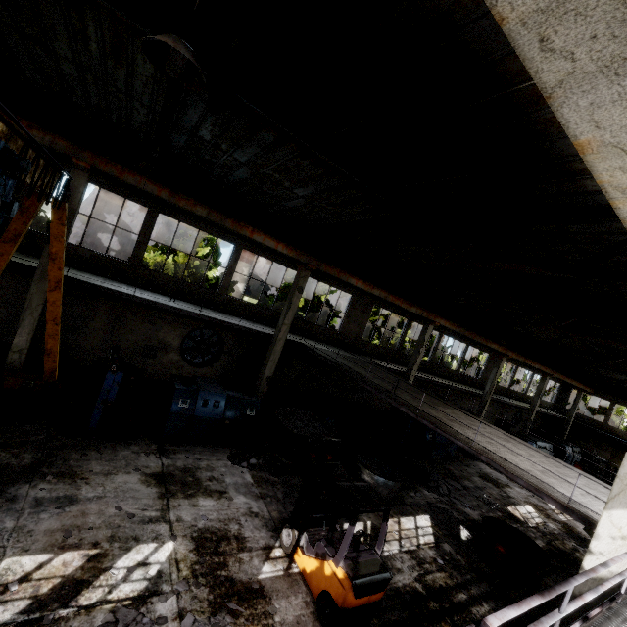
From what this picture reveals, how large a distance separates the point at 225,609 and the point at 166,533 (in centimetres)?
215

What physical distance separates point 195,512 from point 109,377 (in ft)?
15.2

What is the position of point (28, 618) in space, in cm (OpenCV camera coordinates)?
(-439, 470, 483)

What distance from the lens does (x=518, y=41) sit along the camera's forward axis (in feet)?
5.69

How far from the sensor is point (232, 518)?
8.32m

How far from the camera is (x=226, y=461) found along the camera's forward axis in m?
10.7

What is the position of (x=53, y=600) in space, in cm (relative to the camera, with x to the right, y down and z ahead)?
(-429, 473, 518)

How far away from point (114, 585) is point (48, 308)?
7836 mm

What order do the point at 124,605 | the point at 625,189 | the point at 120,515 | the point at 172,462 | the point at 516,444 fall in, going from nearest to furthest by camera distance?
the point at 625,189, the point at 124,605, the point at 120,515, the point at 172,462, the point at 516,444

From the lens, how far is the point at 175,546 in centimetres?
694

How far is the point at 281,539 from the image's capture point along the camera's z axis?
8.06 m

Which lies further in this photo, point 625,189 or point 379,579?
point 379,579

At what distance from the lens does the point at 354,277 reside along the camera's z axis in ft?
53.8

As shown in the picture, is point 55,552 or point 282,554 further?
point 282,554

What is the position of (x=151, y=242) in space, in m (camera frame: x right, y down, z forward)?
(-35.10, -15.38, 67.88)

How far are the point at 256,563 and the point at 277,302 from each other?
19.2 metres

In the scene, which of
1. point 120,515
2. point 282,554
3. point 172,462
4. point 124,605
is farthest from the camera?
point 172,462

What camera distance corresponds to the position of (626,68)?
167 cm

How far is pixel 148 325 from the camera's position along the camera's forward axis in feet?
48.4

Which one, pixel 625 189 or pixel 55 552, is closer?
pixel 625 189

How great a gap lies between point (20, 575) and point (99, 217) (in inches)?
3021

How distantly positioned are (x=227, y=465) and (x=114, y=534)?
13.5 ft

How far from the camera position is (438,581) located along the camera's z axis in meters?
8.80
